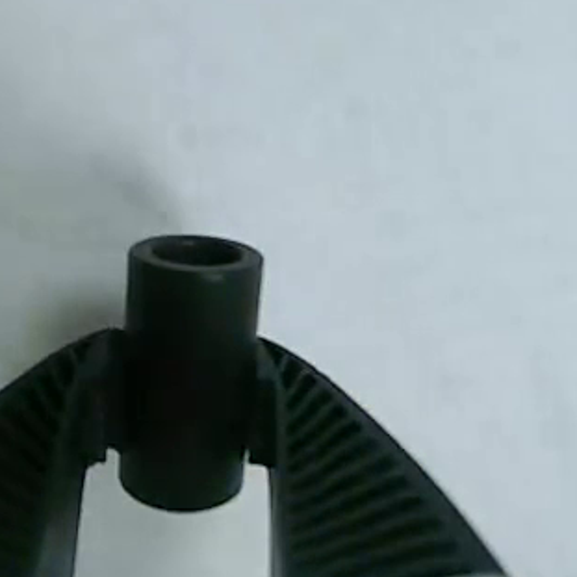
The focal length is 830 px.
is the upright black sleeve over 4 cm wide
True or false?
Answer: False.
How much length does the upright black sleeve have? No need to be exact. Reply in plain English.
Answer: From one end to the other, the upright black sleeve is roughly 4 cm.
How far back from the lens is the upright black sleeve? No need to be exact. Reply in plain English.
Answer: The distance between the lens and the upright black sleeve is 12 cm.
